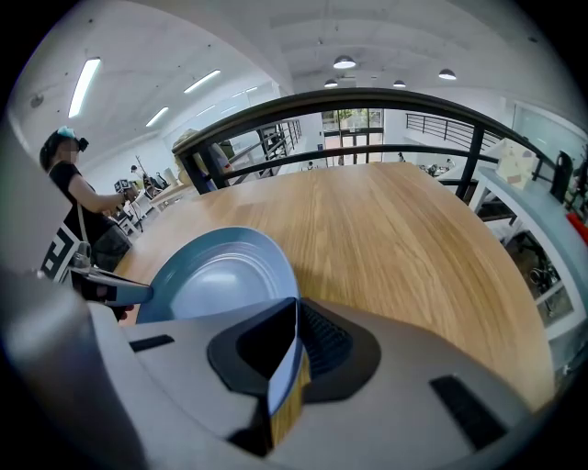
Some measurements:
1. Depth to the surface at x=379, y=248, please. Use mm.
183 mm.
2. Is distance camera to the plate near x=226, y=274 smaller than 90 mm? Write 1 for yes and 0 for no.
0
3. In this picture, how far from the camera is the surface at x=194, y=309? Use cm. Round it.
15 cm.
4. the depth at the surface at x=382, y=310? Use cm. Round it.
13 cm.
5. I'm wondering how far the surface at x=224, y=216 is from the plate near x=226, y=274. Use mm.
234 mm.
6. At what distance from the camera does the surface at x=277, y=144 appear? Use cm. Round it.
220 cm.
